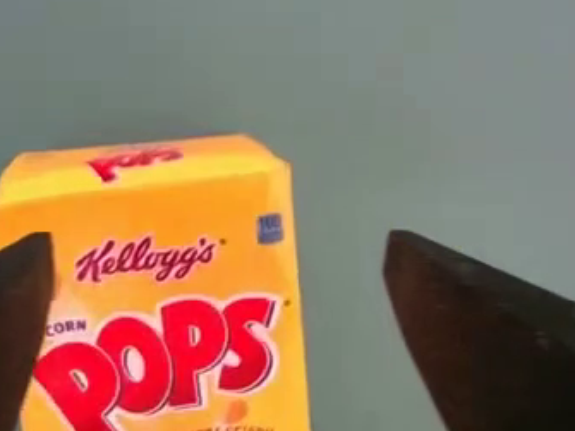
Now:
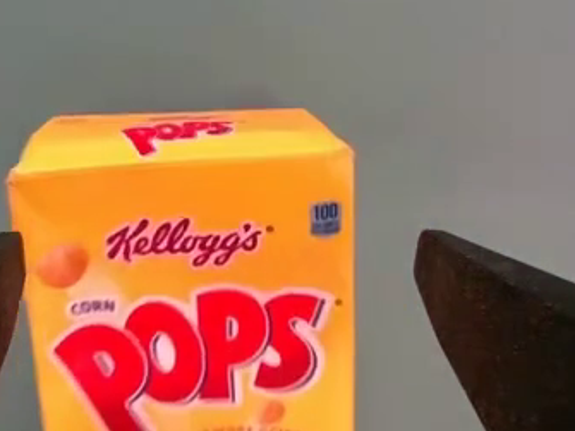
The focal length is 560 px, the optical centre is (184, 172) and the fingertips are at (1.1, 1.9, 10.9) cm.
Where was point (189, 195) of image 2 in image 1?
[149, 216]
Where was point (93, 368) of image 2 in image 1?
[70, 385]
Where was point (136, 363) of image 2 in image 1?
[108, 377]
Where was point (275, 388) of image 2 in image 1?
[237, 389]
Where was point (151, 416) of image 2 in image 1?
[126, 426]
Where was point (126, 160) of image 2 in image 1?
[91, 188]
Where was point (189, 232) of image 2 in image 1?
[151, 250]
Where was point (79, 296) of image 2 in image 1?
[53, 318]
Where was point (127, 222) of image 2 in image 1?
[95, 244]
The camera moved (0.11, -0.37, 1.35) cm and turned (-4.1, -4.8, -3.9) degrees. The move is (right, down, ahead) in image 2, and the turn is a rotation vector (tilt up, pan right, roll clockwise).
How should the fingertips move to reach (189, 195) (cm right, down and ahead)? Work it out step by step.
Same point in image 1: (149, 216)
Lens distortion: small
Without the rotation = (149, 216) rotated by (4.1, 4.8, 3.9) degrees = (194, 175)
Disparity in y = 175 - 195 = -20 px
Pixels from centre = 175 - 172 = 3 px
Depth = (focal length * move down - pixels from centre * move ahead) / disparity = (560 * (-0.37) - 3 * 1.35) / (-20) = (-207.2 - 4.05) / (-20) = -211.25 / (-20) = 10.6 cm
Right of the camera = (x - centre x) * depth / focal length = (189 - 184) * 10.6 / 560 = 0.1 cm
Down from the camera = (y - centre y) * depth / focal length = (195 - 172) * 10.6 / 560 = 0.4 cm
Offset = (right, down, depth) - fingertips = (0.1, 0.4, 10.6) - (1.1, 1.9, 10.9) = (-1.0, -1.5, -0.3) cm
Between the fingers? maybe
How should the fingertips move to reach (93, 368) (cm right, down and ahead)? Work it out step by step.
Same point in image 1: (70, 385)
Lens distortion: small
Without the rotation = (70, 385) rotated by (4.1, 4.8, 3.9) degrees = (108, 331)
Disparity in y = 331 - 368 = -37 px
Pixels from centre = 331 - 172 = 159 px
Depth = (focal length * move down - pixels from centre * move ahead) / disparity = (560 * (-0.37) - 159 * 1.35) / (-37) = (-207.2 - 214.65) / (-37) = -421.85 / (-37) = 11.4 cm
Right of the camera = (x - centre x) * depth / focal length = (93 - 184) * 11.4 / 560 = -1.9 cm
Down from the camera = (y - centre y) * depth / focal length = (368 - 172) * 11.4 / 560 = 4.0 cm
Offset = (right, down, depth) - fingertips = (-1.9, 4.0, 11.4) - (1.1, 1.9, 10.9) = (-3.0, 2.1, 0.5) cm
Between the fingers? no
